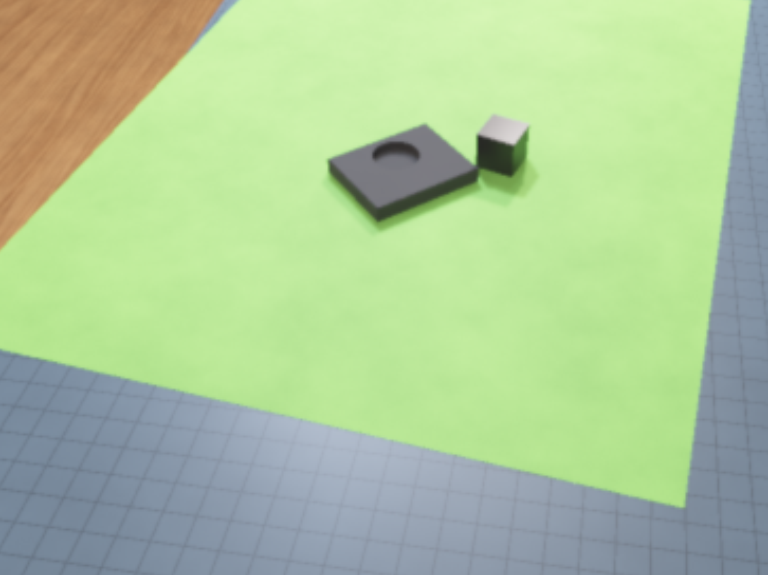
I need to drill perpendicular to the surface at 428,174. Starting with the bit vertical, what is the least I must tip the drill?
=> 0 degrees
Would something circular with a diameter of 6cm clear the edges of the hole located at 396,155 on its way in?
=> no
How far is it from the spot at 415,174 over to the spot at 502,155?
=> 5cm
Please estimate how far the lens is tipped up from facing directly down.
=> 47 degrees
